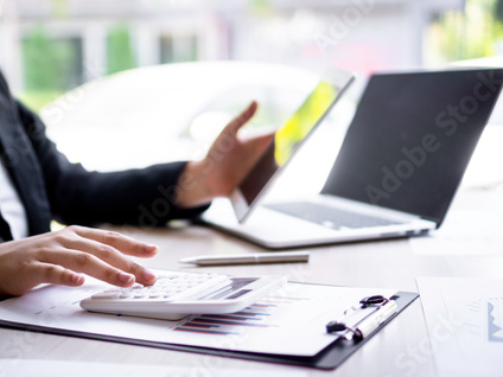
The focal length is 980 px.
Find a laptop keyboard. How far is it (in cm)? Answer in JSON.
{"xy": [329, 216], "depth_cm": 115.7}
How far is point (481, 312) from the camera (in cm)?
77.5
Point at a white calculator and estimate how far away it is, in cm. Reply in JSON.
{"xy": [183, 294], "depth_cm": 78.4}
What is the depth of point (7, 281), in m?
0.85
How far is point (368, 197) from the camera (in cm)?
121.0
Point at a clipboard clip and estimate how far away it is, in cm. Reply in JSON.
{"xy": [367, 321], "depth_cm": 73.5}
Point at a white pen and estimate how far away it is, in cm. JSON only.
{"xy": [248, 259], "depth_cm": 95.7}
